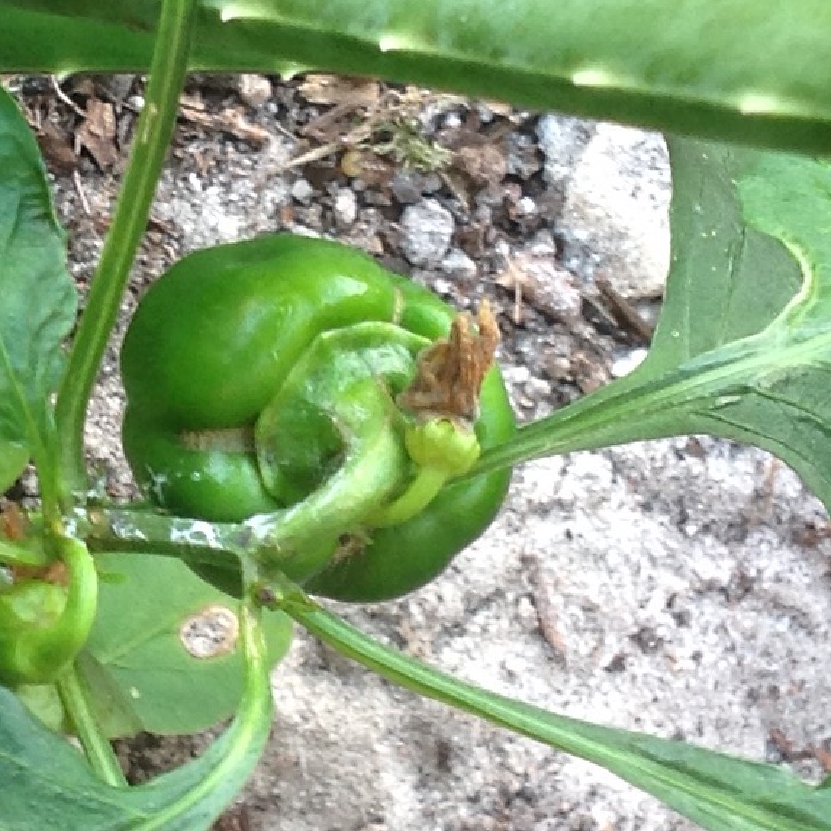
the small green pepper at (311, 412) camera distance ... 14.0 inches.
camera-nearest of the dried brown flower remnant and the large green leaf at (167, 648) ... The dried brown flower remnant.
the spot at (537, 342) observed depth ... 21.1 inches.
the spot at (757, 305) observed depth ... 15.4 inches.
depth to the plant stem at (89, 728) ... 14.4 inches.
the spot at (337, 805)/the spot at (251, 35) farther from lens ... The spot at (337, 805).
